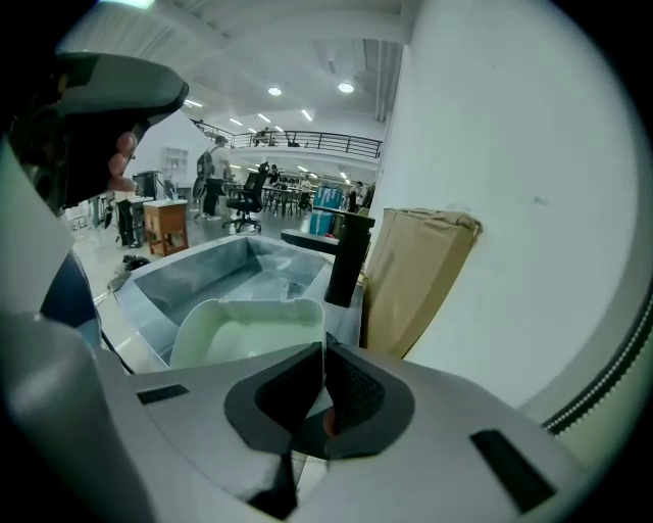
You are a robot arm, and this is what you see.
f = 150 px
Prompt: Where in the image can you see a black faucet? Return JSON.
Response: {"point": [345, 255]}

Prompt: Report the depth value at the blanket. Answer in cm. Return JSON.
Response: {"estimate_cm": null}

